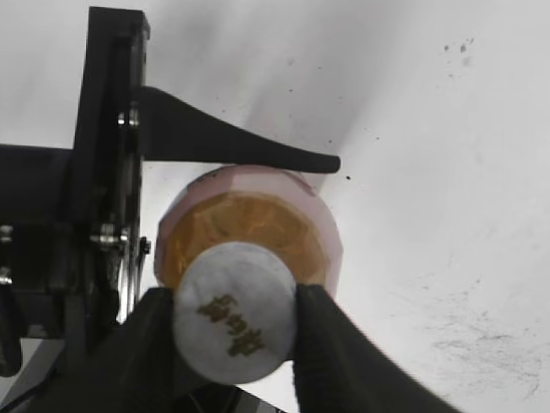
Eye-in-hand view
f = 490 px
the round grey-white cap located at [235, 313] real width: 27 mm
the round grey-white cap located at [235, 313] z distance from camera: 106 mm
